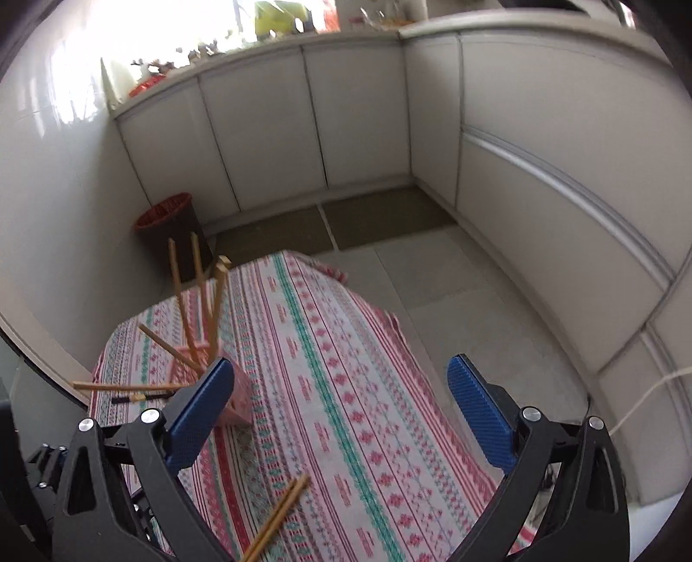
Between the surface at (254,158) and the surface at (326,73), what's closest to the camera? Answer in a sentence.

Of the surface at (254,158) and the surface at (326,73), the one in front from the camera's view is the surface at (326,73).

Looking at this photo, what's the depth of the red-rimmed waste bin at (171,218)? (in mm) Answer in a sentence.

The camera is separated from the red-rimmed waste bin at (171,218) by 753 millimeters.

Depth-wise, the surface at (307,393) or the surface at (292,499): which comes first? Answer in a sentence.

In the depth comparison of the surface at (307,393) and the surface at (292,499), the closer one is the surface at (292,499).

